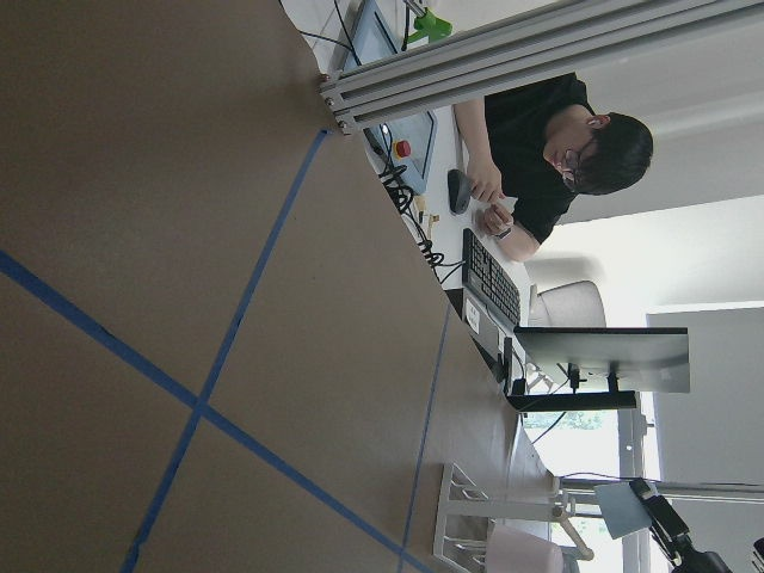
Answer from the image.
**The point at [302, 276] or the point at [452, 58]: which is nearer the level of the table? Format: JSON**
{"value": "point at [302, 276]"}

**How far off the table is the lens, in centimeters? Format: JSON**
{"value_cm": 33.3}

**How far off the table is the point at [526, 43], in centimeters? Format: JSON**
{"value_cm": 23.4}

